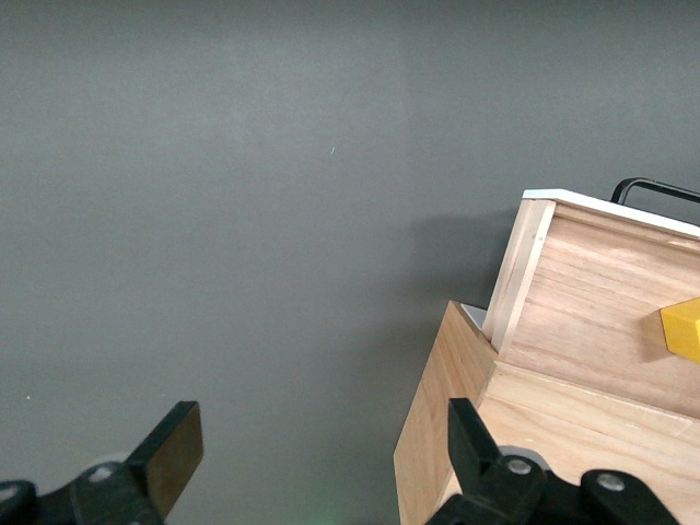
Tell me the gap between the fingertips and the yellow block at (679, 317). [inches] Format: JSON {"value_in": 16.6}
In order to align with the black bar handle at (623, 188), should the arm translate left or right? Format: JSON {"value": "right"}
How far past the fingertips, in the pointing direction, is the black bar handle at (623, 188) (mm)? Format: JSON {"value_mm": 246}
